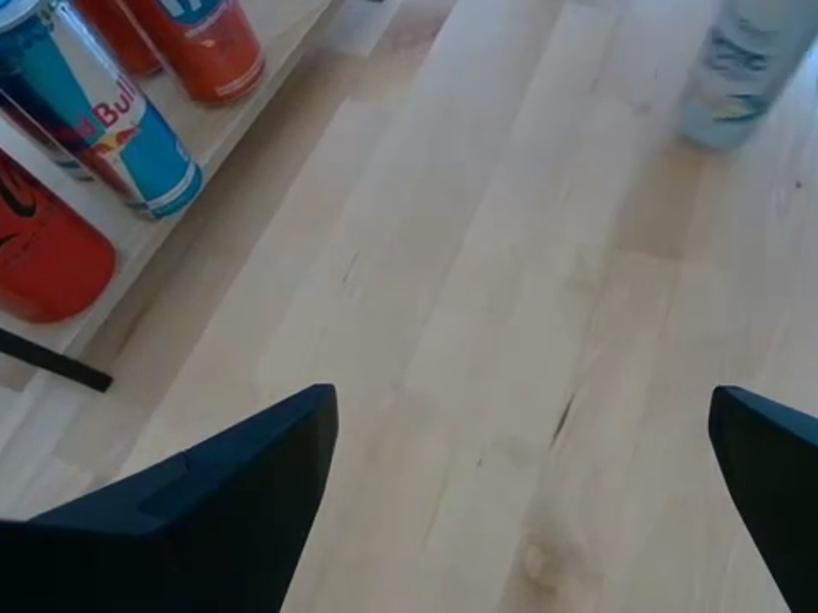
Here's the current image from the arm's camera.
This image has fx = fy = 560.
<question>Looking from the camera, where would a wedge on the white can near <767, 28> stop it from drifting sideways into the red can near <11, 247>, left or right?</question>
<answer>Left.</answer>
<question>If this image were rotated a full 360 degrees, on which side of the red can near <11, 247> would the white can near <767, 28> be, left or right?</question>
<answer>Right.</answer>
